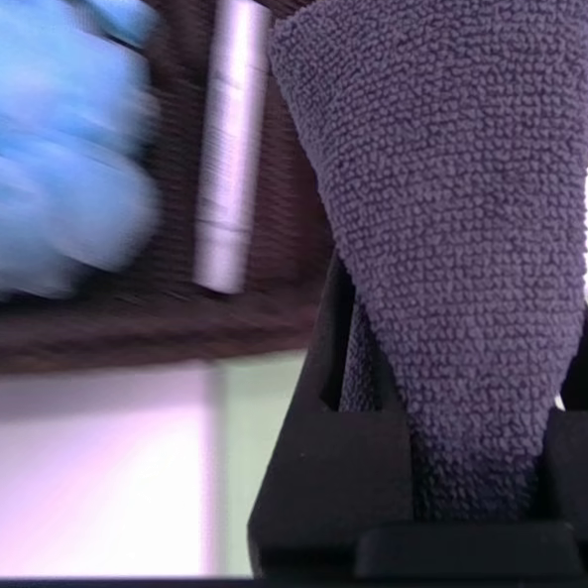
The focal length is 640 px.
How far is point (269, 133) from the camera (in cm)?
36.7
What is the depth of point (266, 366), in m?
0.334
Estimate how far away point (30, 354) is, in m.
0.233
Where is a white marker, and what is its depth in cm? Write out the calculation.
Position in the image: (236, 65)
Opposite edges: (205, 140), (258, 145)
Span in the image = √((258 − 205)² + (145 − 140)²) = 53 px
True span ≈ 2.6 cm
Distance = focal length × true span ÷ span in the image = 640 × 2.6 ÷ 53 = 31.4 cm
